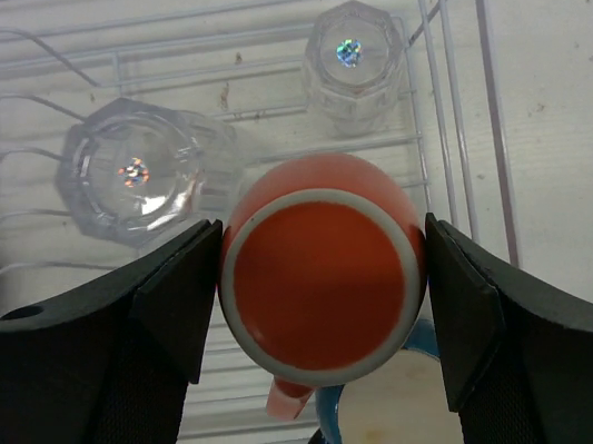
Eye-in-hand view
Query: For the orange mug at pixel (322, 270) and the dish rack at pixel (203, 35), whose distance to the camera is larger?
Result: The dish rack.
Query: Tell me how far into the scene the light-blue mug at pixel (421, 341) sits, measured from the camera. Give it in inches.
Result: 8.4 inches.
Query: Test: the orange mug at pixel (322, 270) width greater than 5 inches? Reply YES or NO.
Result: NO.
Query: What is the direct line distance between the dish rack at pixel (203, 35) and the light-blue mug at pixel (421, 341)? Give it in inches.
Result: 9.6 inches.
